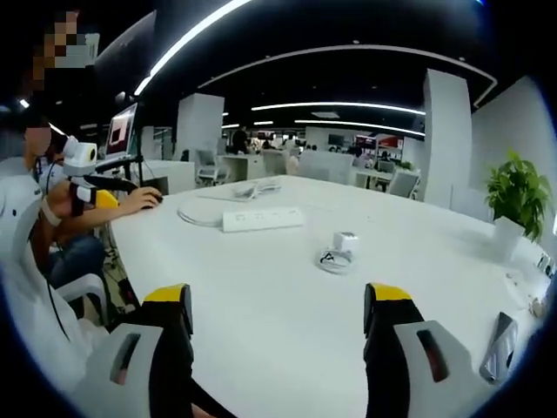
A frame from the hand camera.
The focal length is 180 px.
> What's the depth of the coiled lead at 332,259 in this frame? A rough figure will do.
Approx. 30cm
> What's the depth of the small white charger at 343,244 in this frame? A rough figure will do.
Approx. 33cm
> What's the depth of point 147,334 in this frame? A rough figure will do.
Approx. 5cm
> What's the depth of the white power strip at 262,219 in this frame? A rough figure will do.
Approx. 44cm
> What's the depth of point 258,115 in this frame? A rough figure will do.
Approx. 490cm
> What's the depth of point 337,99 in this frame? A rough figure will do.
Approx. 399cm
